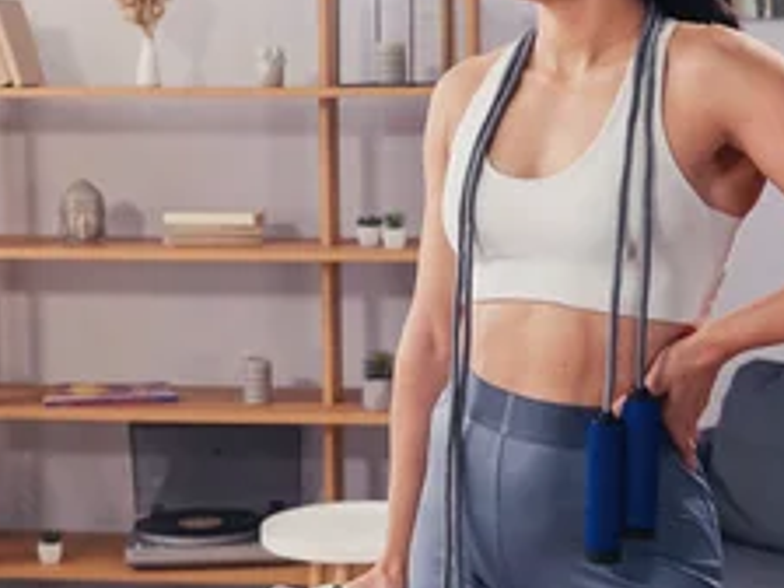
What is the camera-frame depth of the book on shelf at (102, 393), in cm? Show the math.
Edge pixels: (43, 397), (178, 392)
Actual span across the line of sight ≈ 28.1 cm
Span in the image = sqrt((178 - 43)^2 + (397 - 392)^2) = 135 px
Focal length ≈ 1990 px
Distance = focal length * actual span / span in the image = 1990 * 28.1 / 135 = 414.2 cm
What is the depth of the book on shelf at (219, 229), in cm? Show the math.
Edge pixels: (160, 227), (266, 228)
Actual span across the line of sight ≈ 21.5 cm
Span in the image = sqrt((266 - 160)^2 + (228 - 227)^2) = 106 px
Distance = focal length * actual span / span in the image = 1990 * 21.5 / 106 = 403.6 cm
